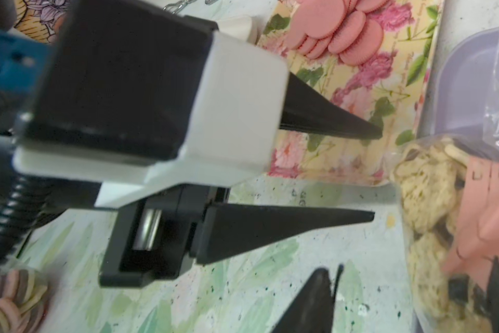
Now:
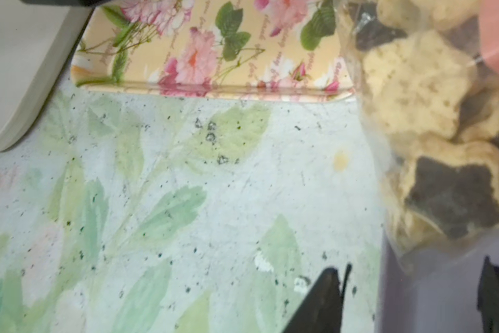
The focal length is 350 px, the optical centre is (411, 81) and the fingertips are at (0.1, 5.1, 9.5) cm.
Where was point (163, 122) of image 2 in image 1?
[270, 191]
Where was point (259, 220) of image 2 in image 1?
[334, 263]
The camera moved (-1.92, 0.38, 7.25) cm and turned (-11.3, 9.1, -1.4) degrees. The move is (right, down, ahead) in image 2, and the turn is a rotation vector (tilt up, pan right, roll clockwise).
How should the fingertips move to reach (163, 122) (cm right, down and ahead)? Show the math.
Match in image 1: (270, 191)
Lens distortion: small
Corrected for the turn = (270, 191) rotated by (11.3, -9.1, 1.4) degrees = (206, 120)
Parallax in x = 206 − 163 = 43 px
Pixels from centre = 206 − 411 = -205 px
Depth = (focal length × move right − pixels from centre × move ahead) / parallax = (350 × (-1.92) − (-205) × 7.25) / 43 = (-672 − (-1486.25)) / 43 = 814.25 / 43 = 18.9 cm
Right of the camera ≈ -13.3 cm
Down from the camera ≈ 2.0 cm
From the fingertips = (right, down, depth) − fingertips = (-13.3, 2.0, 18.9) − (0.1, 5.1, 9.5) = (-13.4, -3.1, 9.4) cm
Between the fingers? no
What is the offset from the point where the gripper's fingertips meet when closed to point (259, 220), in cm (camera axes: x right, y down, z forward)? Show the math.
Match in image 1: (334, 263)
Lens distortion: small, but non-square pixels can throw off triangulation
Depth by eye ≈ 15.3 cm
Right of the camera ≈ -6.6 cm
Down from the camera ≈ 5.7 cm
From the fingertips = (right, down, depth) − fingertips = (-6.6, 5.7, 15.3) − (0.1, 5.1, 9.5) = (-6.7, 0.6, 5.8) cm
Between the fingers? no
